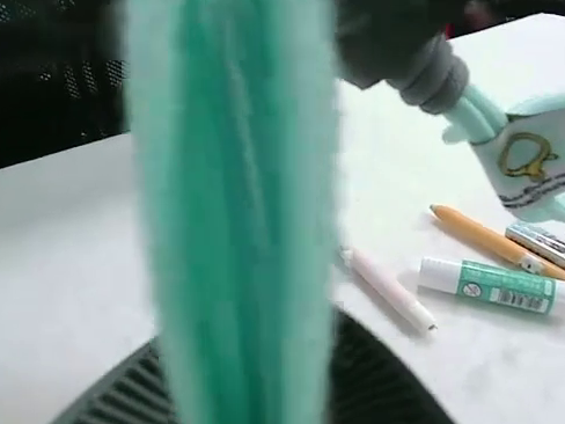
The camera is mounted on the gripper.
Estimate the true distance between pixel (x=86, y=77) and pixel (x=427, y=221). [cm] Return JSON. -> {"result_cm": 35}
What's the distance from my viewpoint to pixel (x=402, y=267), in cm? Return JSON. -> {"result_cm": 35}
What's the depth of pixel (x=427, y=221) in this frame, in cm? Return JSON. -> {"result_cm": 39}
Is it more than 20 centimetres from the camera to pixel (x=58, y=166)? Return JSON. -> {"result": true}
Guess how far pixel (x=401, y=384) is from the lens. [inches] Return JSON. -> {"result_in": 5}
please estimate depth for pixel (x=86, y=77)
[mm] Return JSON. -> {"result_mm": 505}
